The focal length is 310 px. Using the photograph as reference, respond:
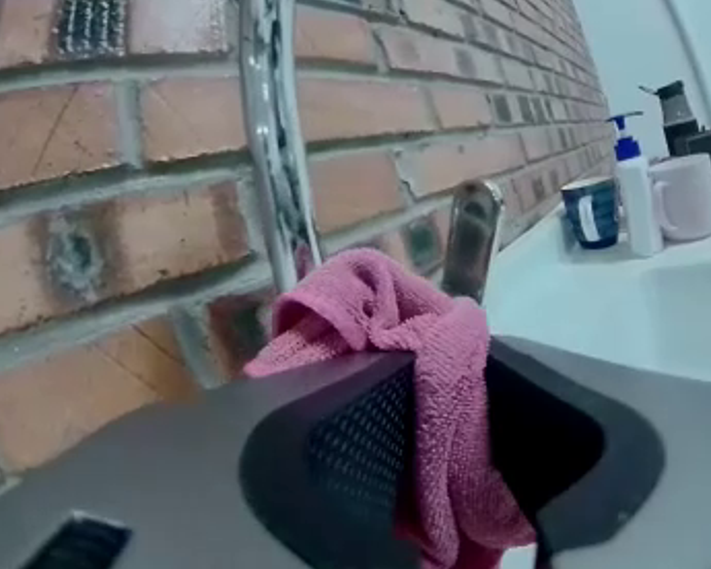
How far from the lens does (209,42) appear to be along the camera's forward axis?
155 millimetres

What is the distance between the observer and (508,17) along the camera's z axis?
1.187ft

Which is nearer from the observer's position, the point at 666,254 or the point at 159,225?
the point at 159,225

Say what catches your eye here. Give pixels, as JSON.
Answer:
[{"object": "cloth", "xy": [450, 413]}]

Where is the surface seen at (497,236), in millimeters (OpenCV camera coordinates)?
(65, -20, 132)

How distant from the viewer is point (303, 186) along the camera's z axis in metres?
0.12

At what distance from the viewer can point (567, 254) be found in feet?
1.20

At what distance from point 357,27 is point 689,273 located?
40.4cm

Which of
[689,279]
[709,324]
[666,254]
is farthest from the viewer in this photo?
[666,254]

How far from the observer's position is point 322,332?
112 millimetres

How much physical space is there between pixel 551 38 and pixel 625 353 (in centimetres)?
75.4

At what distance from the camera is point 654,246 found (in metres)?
0.25

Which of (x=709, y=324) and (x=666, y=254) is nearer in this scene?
(x=709, y=324)

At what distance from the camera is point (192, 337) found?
0.17 m

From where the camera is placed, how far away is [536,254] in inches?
13.35

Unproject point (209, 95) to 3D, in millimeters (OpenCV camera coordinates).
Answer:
(-93, -104, 162)

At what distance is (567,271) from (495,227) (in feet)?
0.93

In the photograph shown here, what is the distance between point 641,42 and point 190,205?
1464 mm
